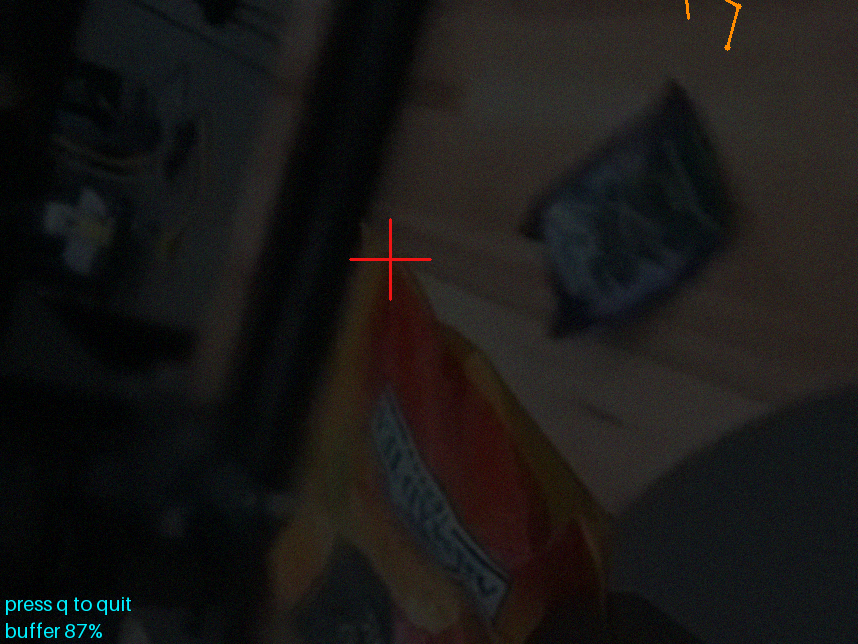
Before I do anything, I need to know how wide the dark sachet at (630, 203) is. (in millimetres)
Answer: 69 mm.
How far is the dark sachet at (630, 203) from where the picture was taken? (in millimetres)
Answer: 331 mm.
